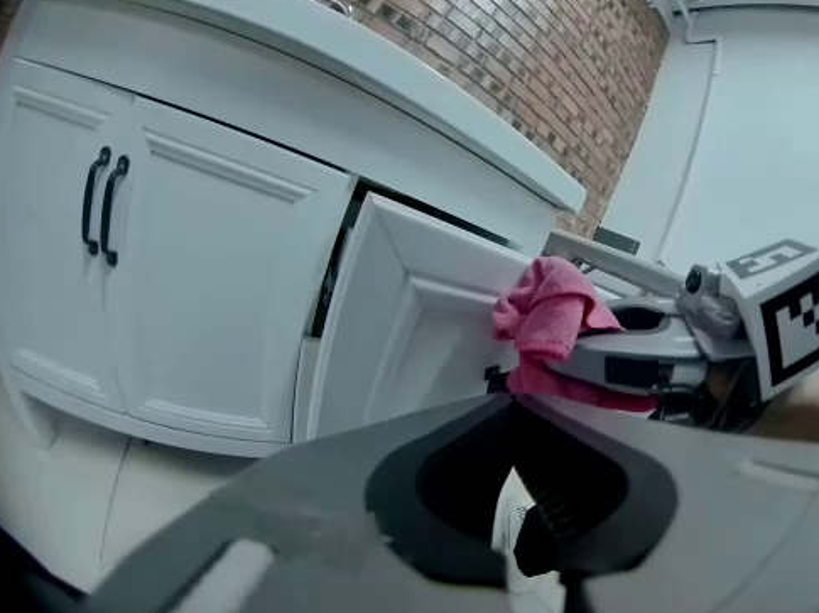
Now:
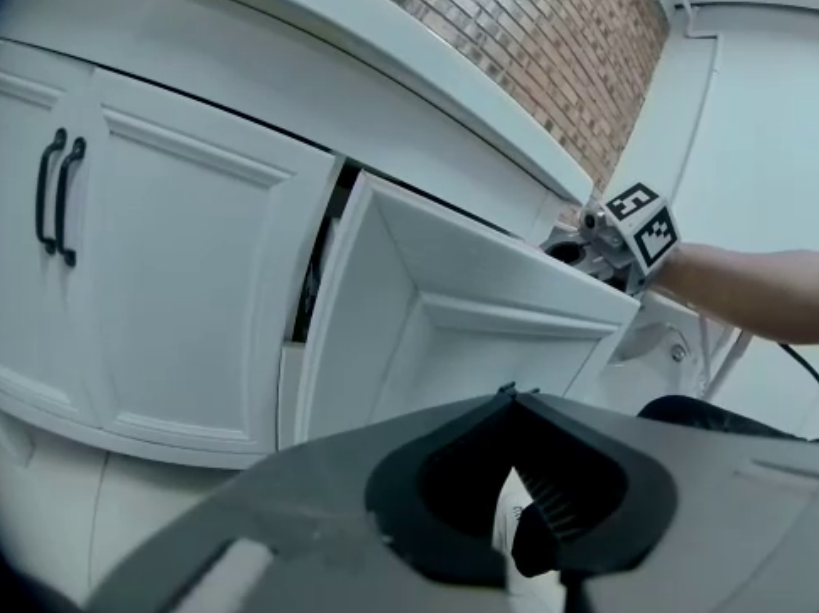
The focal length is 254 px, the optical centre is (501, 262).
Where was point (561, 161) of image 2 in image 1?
[553, 174]
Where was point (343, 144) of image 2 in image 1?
[357, 165]
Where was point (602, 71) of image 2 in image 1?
[602, 82]
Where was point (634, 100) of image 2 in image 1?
[636, 108]
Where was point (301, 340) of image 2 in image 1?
[318, 336]
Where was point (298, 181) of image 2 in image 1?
[318, 196]
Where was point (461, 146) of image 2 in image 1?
[460, 163]
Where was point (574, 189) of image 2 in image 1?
[567, 199]
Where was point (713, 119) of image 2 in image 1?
[714, 123]
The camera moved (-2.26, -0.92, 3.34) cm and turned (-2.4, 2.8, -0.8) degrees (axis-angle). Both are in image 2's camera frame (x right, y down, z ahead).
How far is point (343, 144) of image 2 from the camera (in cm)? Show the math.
Match in image 1: (357, 165)
Lens distortion: too large to triangulate
Estimated depth ≈ 21.7 cm
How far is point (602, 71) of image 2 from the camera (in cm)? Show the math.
Match in image 1: (602, 82)
Lens distortion: too large to triangulate
Estimated depth ≈ 97.4 cm
